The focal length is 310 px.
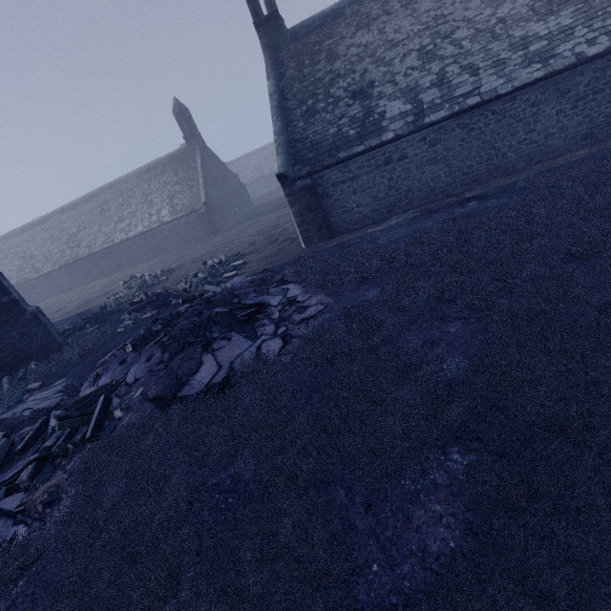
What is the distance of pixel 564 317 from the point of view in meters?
4.23

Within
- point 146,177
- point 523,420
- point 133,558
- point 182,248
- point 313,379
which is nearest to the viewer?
point 523,420

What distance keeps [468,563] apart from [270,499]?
2035 mm

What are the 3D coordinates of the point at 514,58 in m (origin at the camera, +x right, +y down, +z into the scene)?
(7.37, -8.72, 10.80)

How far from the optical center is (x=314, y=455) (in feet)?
12.3

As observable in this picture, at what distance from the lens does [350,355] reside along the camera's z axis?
5574 millimetres

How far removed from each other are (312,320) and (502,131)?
10.5 m

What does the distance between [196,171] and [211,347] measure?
97.3 ft

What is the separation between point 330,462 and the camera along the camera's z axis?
12.5 feet

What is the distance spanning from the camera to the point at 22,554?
4.36 meters

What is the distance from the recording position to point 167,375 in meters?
7.34

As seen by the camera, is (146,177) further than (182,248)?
Yes

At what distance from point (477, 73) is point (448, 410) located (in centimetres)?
1299

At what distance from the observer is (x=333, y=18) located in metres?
14.6

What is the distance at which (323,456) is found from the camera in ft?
12.5

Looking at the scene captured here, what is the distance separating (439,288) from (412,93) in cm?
980

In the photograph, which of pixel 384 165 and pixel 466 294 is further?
pixel 384 165

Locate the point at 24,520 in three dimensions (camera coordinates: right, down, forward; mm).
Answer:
(-4325, 3311, 4699)

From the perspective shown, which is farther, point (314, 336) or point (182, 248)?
point (182, 248)

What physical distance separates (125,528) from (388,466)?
3.59m

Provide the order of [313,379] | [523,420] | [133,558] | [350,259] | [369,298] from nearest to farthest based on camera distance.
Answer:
[523,420]
[133,558]
[313,379]
[369,298]
[350,259]

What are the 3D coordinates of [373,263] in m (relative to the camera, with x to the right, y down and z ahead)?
(1.79, -1.12, 8.02)

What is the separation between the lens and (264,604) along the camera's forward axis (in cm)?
281
